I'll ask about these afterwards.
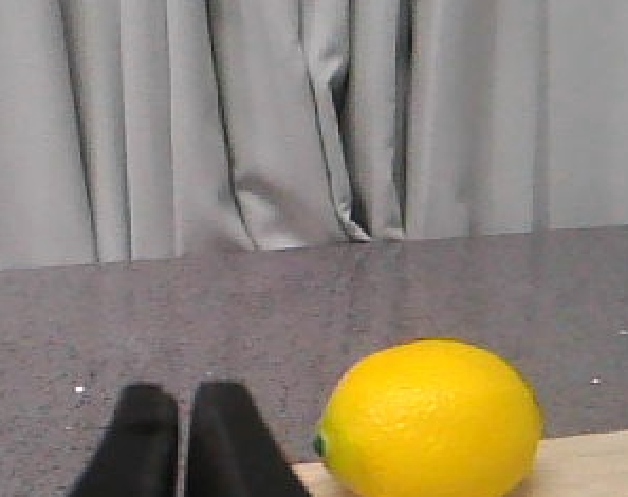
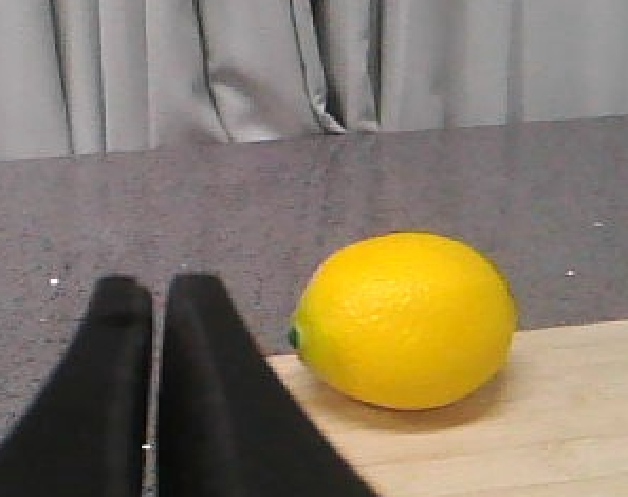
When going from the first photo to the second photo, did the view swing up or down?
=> down
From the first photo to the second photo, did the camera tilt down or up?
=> down
